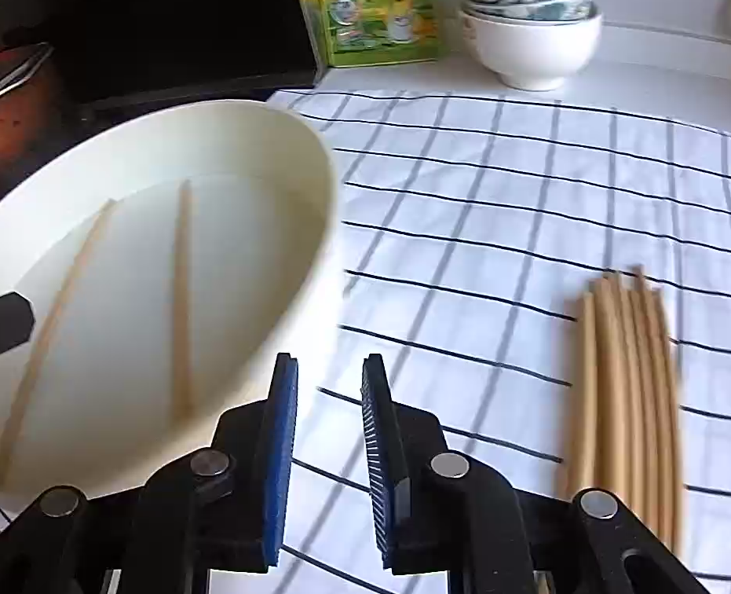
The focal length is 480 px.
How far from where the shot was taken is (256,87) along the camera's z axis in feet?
1.666

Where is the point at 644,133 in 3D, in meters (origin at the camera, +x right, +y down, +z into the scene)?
(0.215, -0.119, 0.309)

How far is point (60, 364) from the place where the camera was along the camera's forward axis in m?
0.242

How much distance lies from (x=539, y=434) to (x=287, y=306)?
138 mm

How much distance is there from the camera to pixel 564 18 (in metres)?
0.322

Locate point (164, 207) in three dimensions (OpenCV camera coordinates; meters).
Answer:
(-0.146, -0.064, 0.325)

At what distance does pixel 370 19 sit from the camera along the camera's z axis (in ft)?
1.499

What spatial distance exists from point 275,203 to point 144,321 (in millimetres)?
112

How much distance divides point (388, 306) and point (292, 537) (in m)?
0.132

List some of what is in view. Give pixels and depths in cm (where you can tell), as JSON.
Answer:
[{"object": "checked cloth", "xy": [718, 228], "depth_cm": 25.5}, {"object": "basin", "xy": [301, 266]}]

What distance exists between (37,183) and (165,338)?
18.7 cm

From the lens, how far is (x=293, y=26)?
44.6cm

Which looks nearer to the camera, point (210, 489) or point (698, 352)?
point (210, 489)

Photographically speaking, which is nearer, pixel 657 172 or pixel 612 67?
pixel 657 172

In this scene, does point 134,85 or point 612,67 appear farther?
point 134,85

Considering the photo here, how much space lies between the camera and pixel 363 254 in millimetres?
297

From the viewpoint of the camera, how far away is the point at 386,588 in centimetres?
16.9

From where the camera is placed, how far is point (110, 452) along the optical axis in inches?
7.89
